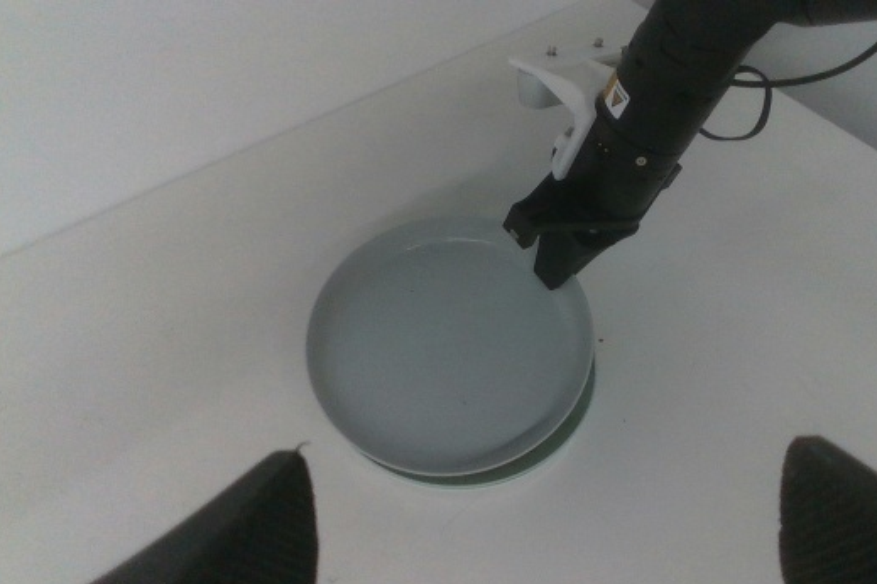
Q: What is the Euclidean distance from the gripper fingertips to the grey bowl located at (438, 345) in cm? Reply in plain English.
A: About 43.3 centimeters straight-line.
